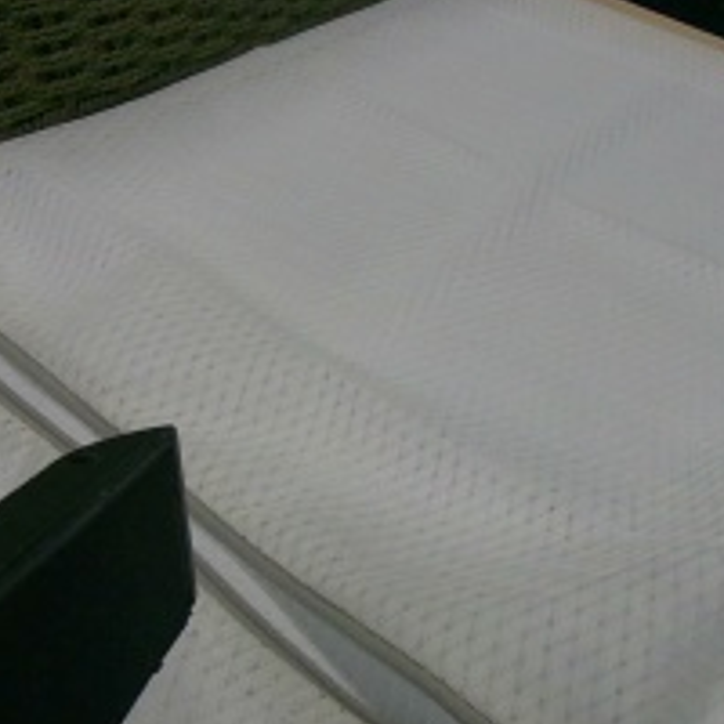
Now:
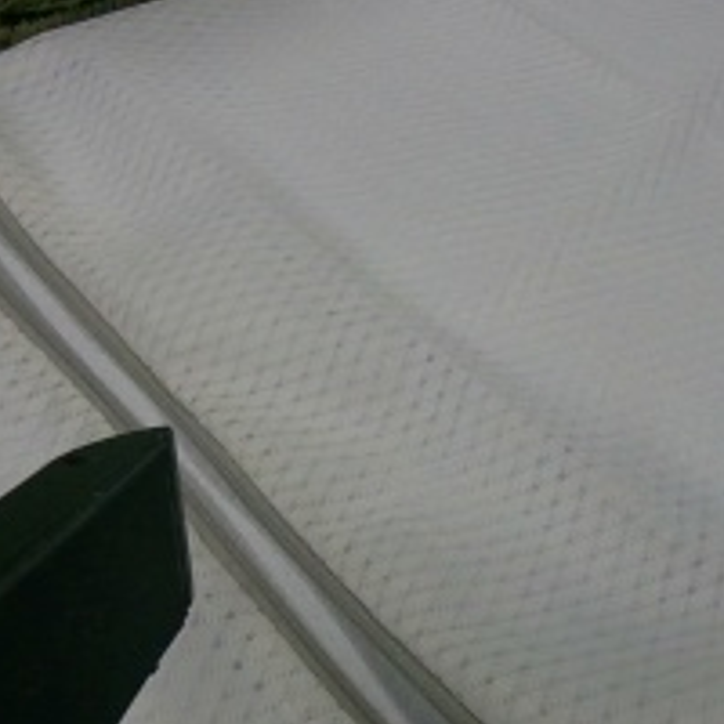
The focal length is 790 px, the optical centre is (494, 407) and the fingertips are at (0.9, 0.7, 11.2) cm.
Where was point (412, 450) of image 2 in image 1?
[315, 448]
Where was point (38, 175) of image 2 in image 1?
out of view
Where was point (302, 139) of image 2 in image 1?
[211, 219]
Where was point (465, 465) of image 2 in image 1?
[359, 455]
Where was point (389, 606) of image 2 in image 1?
[299, 562]
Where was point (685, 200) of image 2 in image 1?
[535, 247]
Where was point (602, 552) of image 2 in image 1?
[475, 509]
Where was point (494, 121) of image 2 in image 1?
[374, 197]
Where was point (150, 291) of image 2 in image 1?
[85, 342]
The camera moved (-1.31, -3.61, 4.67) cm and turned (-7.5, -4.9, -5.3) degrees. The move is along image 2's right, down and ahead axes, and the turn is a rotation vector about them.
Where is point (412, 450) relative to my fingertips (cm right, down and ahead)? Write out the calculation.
Same point in image 1: (315, 448)
Lens distortion: small
Corrected for the turn = (315, 448) rotated by (7.5, 4.9, 5.3) degrees = (386, 331)
Parallax in y = 331 - 450 = -119 px
Pixels from centre = 331 - 407 = -76 px
Depth = (focal length * move down - pixels from centre * move ahead) / parallax = (790 * (-3.61) - (-76) * 4.67) / (-119) = (-2851.9 - (-354.92)) / (-119) = -2496.98 / (-119) = 21.0 cm
Right of the camera = (x - centre x) * depth / focal length = (412 - 494) * 21.0 / 790 = -2.2 cm
Down from the camera = (y - centre y) * depth / focal length = (450 - 407) * 21.0 / 790 = 1.1 cm
From the fingertips = (right, down, depth) - fingertips = (-2.2, 1.1, 21.0) - (0.9, 0.7, 11.2) = (-3.1, 0.4, 9.8) cm
If I closed now, would that point be between the fingertips? no
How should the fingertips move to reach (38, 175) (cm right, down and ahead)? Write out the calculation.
Same point in image 1: out of view, so can't triangulate
Depth ~ 25.8 cm
Right of the camera ~ -15.1 cm
Down from the camera ~ -7.7 cm
From the fingertips = (right, down, depth) - fingertips = (-15.1, -7.7, 25.8) - (0.9, 0.7, 11.2) = (-16.0, -8.4, 14.6) cm
If I closed now, would that point be between the fingertips? no
